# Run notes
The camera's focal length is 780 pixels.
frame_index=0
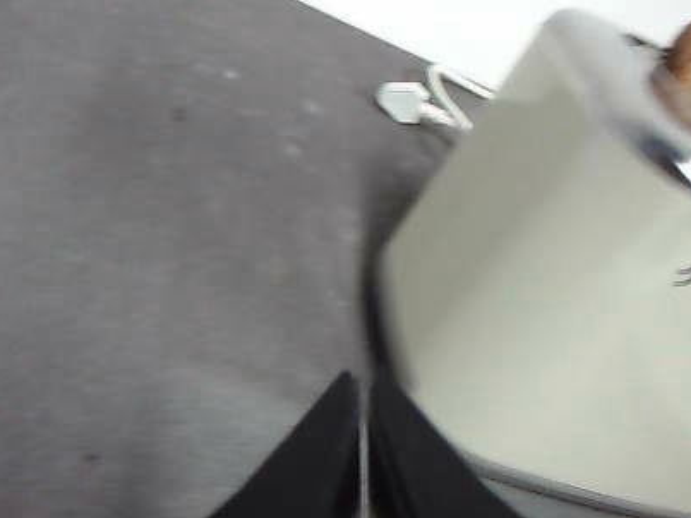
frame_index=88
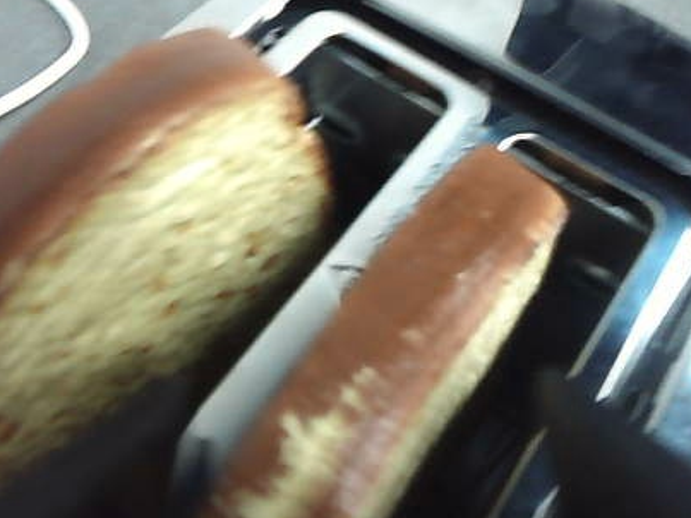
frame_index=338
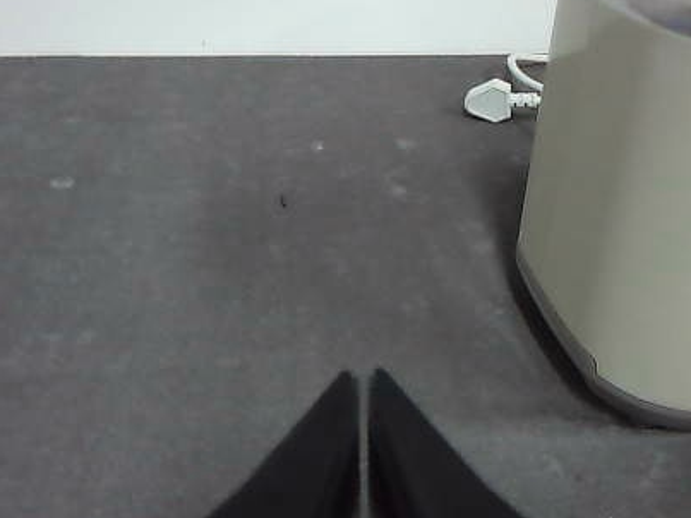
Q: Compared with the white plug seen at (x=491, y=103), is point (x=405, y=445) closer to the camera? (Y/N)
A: Y.
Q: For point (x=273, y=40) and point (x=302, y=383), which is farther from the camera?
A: Point (x=273, y=40).
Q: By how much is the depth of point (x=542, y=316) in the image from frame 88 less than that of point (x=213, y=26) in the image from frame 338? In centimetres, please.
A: 55.6cm.
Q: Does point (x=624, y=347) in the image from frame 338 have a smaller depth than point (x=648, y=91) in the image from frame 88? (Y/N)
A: N.
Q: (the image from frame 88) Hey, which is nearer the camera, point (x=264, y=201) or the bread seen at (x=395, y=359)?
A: The bread seen at (x=395, y=359).
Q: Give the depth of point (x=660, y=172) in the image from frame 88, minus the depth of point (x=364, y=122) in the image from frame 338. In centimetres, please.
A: -44.4cm.
